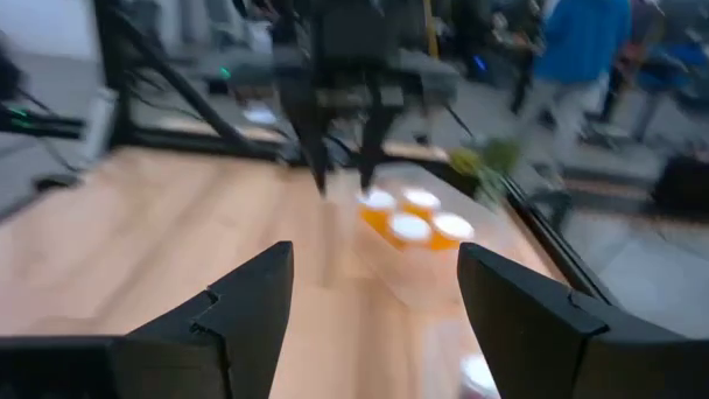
How long is a straight line from the fingertips to the round white cap at [411, 229]? Tell me briefly. Answer: About 13.2 inches.
